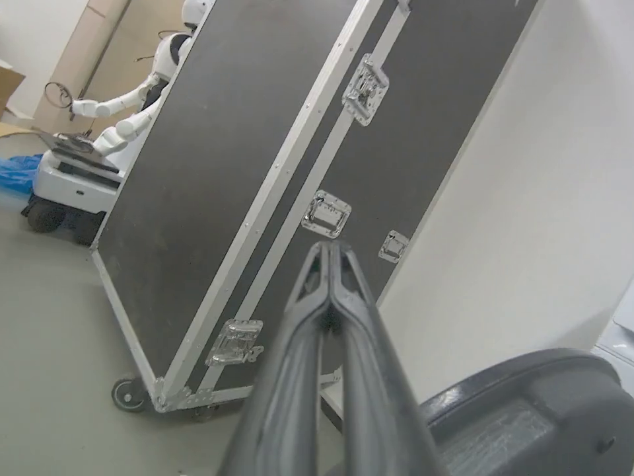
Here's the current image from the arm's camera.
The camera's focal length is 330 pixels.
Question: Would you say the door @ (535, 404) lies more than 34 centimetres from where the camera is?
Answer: no

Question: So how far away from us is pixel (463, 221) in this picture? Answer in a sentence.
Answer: The camera is separated from pixel (463, 221) by 114.5 centimetres.

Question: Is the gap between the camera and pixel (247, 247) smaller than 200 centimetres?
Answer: yes

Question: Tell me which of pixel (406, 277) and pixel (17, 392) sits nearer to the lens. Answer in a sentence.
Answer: Depth-wise, of pixel (406, 277) and pixel (17, 392), the nearer is pixel (17, 392).

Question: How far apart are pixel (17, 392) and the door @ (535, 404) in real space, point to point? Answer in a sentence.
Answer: The estimated distance from the door @ (535, 404) to pixel (17, 392) is 113.1 centimetres.

